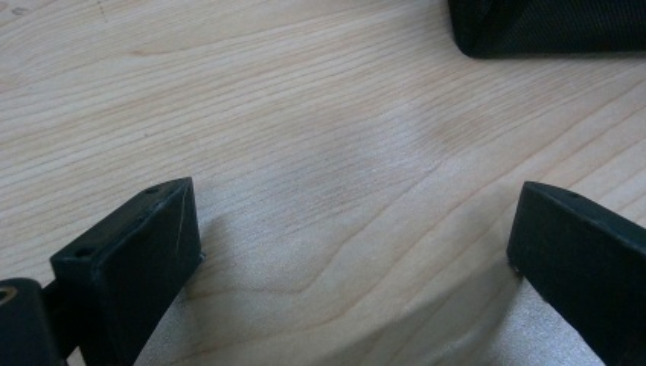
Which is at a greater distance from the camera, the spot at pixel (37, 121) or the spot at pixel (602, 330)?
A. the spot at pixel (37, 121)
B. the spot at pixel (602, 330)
A
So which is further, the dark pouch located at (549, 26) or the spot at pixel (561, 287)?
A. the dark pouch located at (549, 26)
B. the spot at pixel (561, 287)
A
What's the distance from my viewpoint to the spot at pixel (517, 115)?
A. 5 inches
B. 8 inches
A
